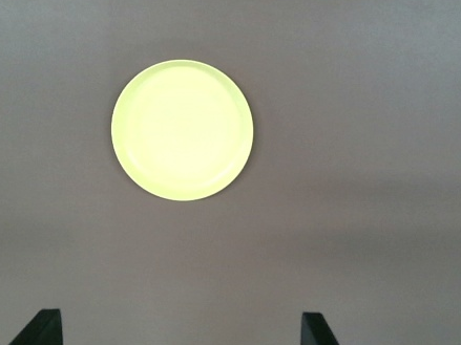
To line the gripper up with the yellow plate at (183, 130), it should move 2 cm left and 7 cm up.
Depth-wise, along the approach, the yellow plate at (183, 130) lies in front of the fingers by 39 cm.
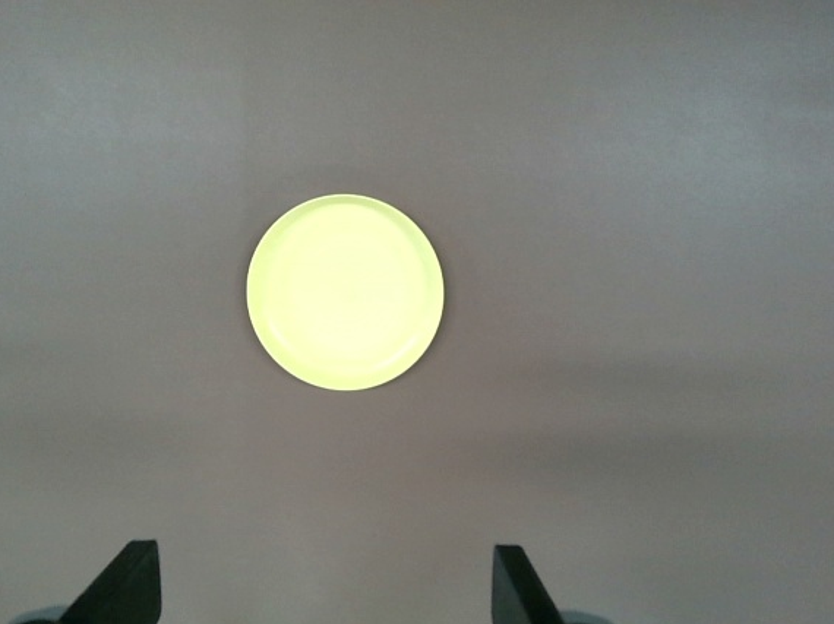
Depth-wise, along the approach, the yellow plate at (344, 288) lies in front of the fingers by 39 cm.
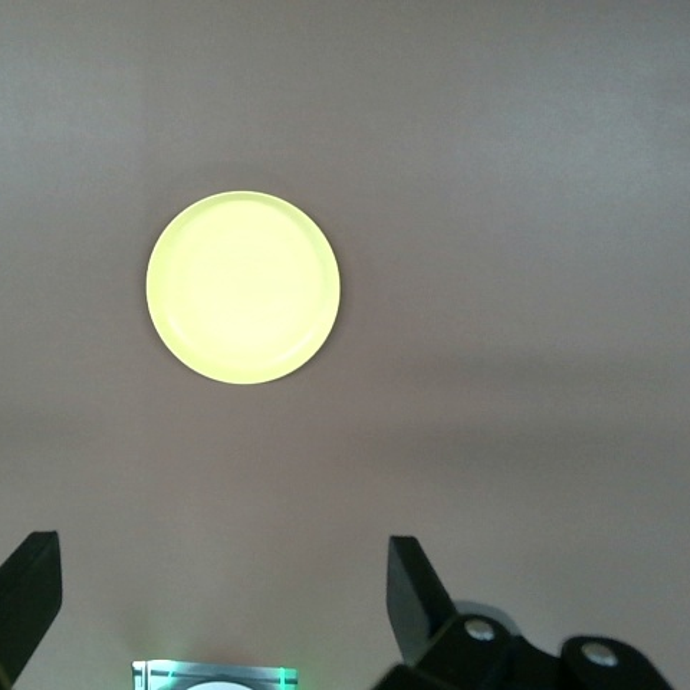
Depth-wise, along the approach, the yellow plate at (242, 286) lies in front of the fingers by 39 cm.
